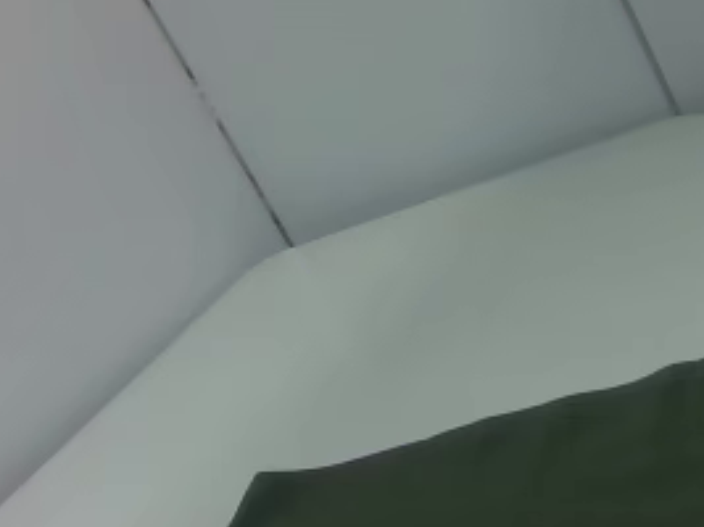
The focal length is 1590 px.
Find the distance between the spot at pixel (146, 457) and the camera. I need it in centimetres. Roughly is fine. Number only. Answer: 98
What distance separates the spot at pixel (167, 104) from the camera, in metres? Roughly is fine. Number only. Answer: 1.22
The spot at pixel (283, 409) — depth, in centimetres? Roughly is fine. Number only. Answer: 93
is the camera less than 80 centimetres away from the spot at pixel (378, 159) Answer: no
